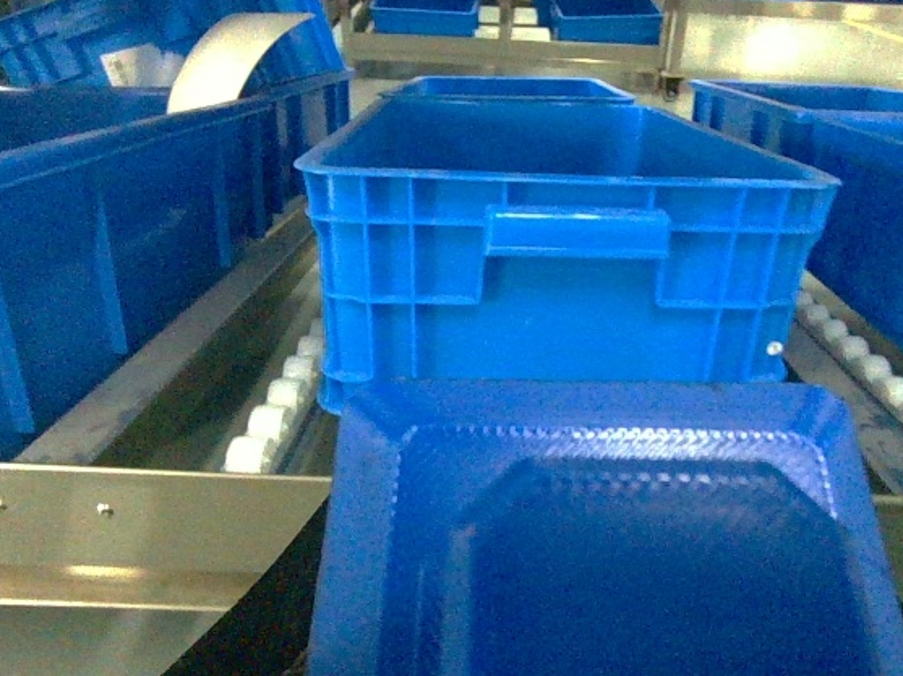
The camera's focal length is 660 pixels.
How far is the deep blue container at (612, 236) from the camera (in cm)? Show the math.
True size: about 29.1 cm
Endpoints: (321, 257), (823, 221)
Size in the image = sqrt((823 - 321)^2 + (257 - 221)^2) = 503 px
Distance = focal length * true size / size in the image = 660 * 29.1 / 503 = 38.2 cm
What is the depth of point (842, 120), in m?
0.703
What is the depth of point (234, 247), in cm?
64.5
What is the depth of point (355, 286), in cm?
38.0
